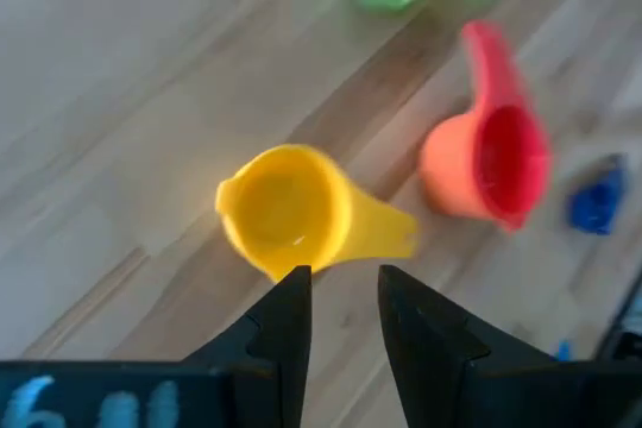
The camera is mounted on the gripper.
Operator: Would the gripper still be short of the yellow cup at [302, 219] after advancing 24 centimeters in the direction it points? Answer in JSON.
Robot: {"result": false}
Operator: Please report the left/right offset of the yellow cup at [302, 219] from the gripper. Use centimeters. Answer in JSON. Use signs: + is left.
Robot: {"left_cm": 1.8}
